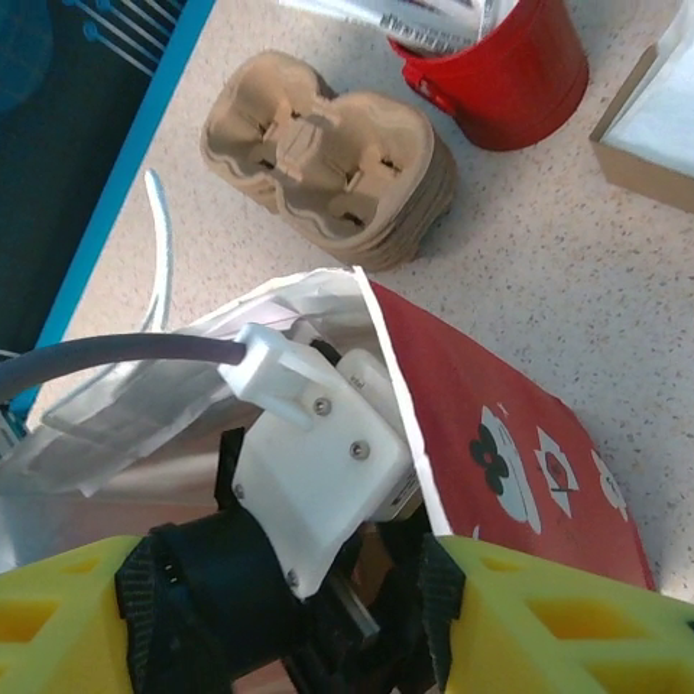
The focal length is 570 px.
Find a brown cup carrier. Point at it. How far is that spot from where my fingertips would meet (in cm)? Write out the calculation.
Where the fingertips would meet: pixel (286, 563), depth ≈ 9.3 cm
Brown cup carrier: pixel (354, 166), depth ≈ 42.4 cm
Ahead = object depth − fingertip depth = 42.4 − 9.3 = 33.1 cm
Right of the fingertips ≈ 5.6 cm
Down from the fingertips ≈ -17.4 cm
Total distance = √(ahead² + right² + down²) = √(33.1² + 5.6² + (-17.4)²) = 37.8 cm
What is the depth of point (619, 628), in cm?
6.4
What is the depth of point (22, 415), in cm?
81.2
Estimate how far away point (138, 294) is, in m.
0.659
